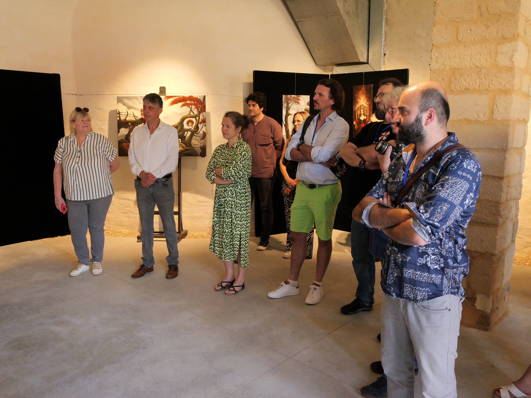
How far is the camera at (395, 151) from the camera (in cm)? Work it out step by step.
Edges: (378, 140), (398, 153)
Actual size: about 12.5 cm
Apparent size = sqrt((398 - 378)^2 + (153 - 140)^2) = 24 px
Focal length: about 430 px
Distance from the camera = focal length * actual size / apparent size = 430 * 12.5 / 24 = 224.0 cm
